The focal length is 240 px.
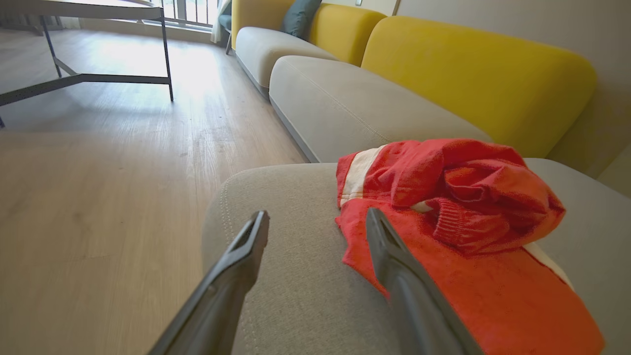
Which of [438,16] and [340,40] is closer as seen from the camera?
[438,16]

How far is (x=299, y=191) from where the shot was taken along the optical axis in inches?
13.05

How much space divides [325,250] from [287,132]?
3.714 feet

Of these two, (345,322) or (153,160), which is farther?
(153,160)

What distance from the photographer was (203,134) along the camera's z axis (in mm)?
1147

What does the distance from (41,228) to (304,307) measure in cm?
80.9

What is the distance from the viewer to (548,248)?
31.6 centimetres

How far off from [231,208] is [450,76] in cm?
106.8

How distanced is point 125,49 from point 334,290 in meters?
2.754

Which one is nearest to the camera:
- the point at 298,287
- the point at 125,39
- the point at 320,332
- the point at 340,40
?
the point at 320,332

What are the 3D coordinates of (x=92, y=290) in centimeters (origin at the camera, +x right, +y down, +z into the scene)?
(-48.7, 25.1, 51.2)

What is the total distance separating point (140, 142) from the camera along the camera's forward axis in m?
0.998

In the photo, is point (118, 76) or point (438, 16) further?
point (438, 16)

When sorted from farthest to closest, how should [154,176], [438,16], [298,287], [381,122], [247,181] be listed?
[438,16], [154,176], [381,122], [247,181], [298,287]

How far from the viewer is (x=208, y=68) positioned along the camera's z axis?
80.24 inches

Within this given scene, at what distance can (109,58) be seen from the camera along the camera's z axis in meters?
1.758

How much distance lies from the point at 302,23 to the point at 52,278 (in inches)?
88.55

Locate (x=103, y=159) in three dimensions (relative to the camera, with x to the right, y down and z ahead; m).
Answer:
(-0.773, -0.062, 0.866)

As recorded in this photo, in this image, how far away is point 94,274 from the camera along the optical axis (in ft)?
1.770

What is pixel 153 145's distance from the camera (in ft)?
3.258

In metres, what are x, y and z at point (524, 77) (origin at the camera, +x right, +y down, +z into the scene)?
(0.679, -0.323, 0.775)

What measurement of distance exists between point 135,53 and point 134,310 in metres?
2.286

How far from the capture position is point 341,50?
5.595ft
